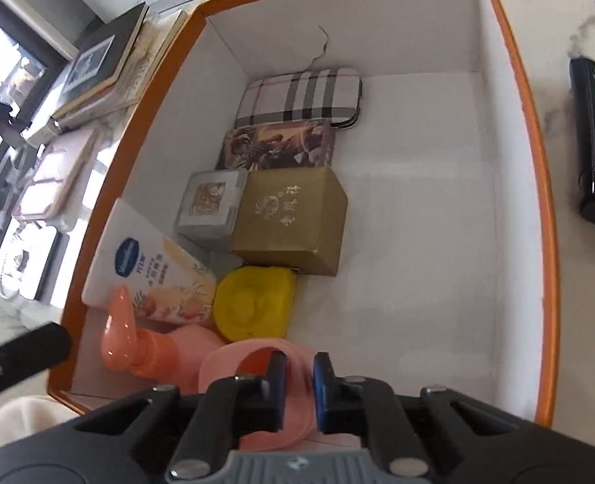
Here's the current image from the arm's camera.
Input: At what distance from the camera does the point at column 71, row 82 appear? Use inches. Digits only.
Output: 17.8
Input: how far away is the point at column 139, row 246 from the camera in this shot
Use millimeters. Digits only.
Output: 186
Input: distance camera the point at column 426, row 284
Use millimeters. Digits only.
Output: 210
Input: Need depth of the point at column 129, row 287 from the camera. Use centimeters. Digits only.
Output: 17.9
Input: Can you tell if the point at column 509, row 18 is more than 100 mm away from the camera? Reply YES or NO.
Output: YES
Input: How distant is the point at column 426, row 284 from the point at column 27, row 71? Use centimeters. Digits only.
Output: 312.3
